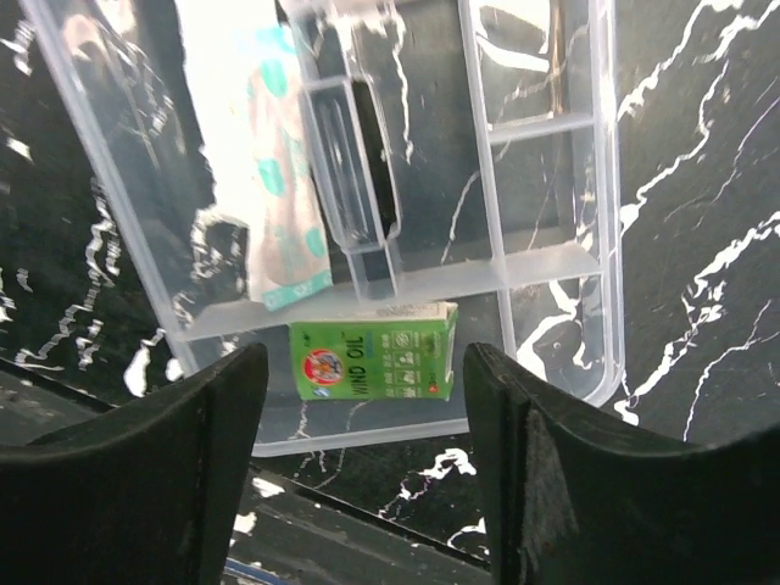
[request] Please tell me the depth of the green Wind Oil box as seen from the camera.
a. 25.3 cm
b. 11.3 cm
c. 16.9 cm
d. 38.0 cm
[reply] c
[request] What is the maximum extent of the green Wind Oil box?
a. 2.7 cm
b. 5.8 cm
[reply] b
